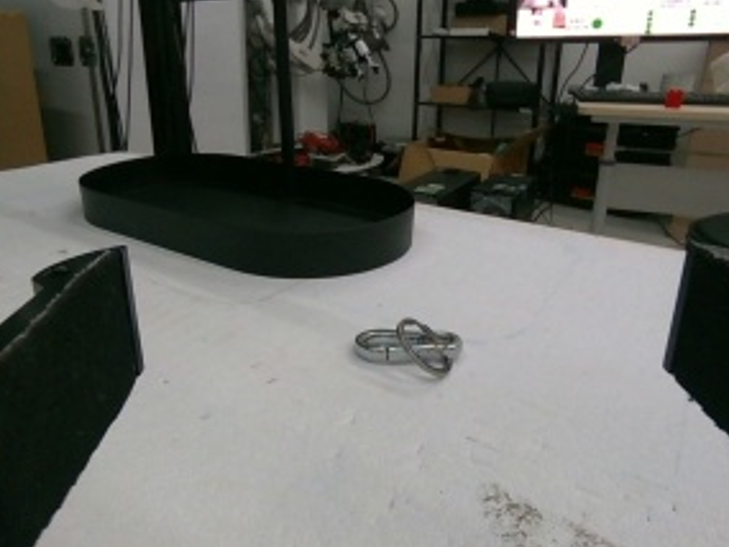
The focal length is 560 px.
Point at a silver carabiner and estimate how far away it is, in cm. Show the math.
Location: (413, 343)
Edge pixels: (362, 333), (457, 355)
Apparent size = √((457 − 362)² + (355 − 333)²) = 98 px
True size ≈ 4.6 cm
Depth = focal length × true size ÷ apparent size = 560 × 4.6 ÷ 98 = 26.3 cm
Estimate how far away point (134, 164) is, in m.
0.53
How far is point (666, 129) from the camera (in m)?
2.48
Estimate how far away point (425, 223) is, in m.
0.45
